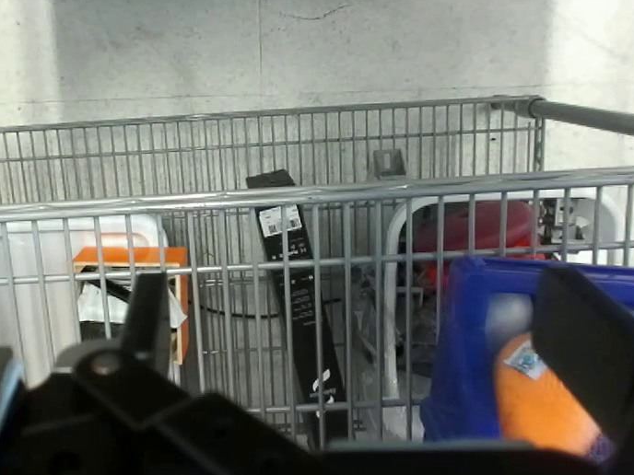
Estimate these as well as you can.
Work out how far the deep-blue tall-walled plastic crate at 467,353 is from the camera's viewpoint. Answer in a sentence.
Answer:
The camera is 38 centimeters from the deep-blue tall-walled plastic crate at 467,353.
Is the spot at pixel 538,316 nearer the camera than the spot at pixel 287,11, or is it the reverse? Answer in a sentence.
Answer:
The nearer one is the spot at pixel 538,316.
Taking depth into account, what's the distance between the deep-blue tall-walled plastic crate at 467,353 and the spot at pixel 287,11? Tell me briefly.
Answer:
roughly 87 centimeters
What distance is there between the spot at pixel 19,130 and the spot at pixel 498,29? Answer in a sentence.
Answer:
I get 82 centimeters.
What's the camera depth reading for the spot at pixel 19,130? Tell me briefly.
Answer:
108 centimeters, roughly.
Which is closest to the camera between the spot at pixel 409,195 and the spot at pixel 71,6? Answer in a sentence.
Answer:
It looks like the spot at pixel 409,195 is nearer.
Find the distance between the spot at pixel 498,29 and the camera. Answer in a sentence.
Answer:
That's 118 centimeters.
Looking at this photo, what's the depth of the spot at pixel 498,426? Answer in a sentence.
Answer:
It's roughly 35 centimeters from the lens.
